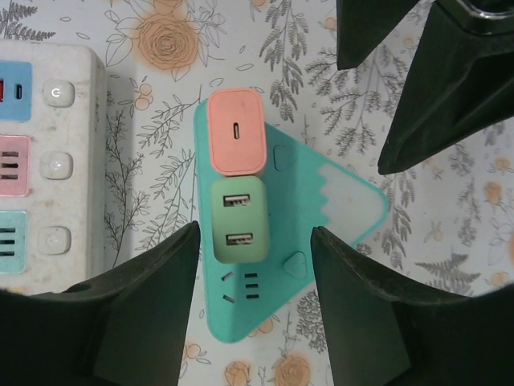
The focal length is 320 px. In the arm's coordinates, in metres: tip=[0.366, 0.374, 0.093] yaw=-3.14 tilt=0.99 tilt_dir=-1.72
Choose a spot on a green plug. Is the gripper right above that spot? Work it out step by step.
Green plug: at (238, 232)
Where the gripper would land: (254, 232)
Error right in the picture: about -0.008 m
Error up in the picture: about 0.000 m
Picture right, in the arm's axes = (cos(yaw), sin(yaw)) = (cos(-3.14), sin(-3.14)) = (-1.000, -0.002)
Picture up, in the arm's axes = (-sin(yaw), cos(yaw)) = (0.002, -1.000)
Move = error right * picture right + error up * picture up = -0.008 * (-1.000, -0.002) + 0.000 * (0.002, -1.000) = (0.008, 0.000) m
New position = tip + move = (0.366, 0.374) + (0.008, 0.000) = (0.374, 0.374) m
Distance to move = sqrt(0.008^2 + 0.000^2) = 0.008 m
Lined up (within 0.02 m)? 0.008 < 0.02, so yes
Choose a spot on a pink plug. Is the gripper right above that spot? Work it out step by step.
Pink plug: at (236, 132)
Where the gripper would land: (254, 232)
Error right in the picture: about -0.009 m
Error up in the picture: about 0.047 m
Picture right, in the arm's axes = (cos(yaw), sin(yaw)) = (cos(-3.14), sin(-3.14)) = (-1.000, -0.002)
Picture up, in the arm's axes = (-sin(yaw), cos(yaw)) = (0.002, -1.000)
Move = error right * picture right + error up * picture up = -0.009 * (-1.000, -0.002) + 0.047 * (0.002, -1.000) = (0.009, -0.047) m
New position = tip + move = (0.366, 0.374) + (0.009, -0.047) = (0.375, 0.327) m
Distance to move = sqrt(0.009^2 + (-0.047)^2) = 0.048 m
Lined up (within 0.02 m)? 0.048 >= 0.02, so no
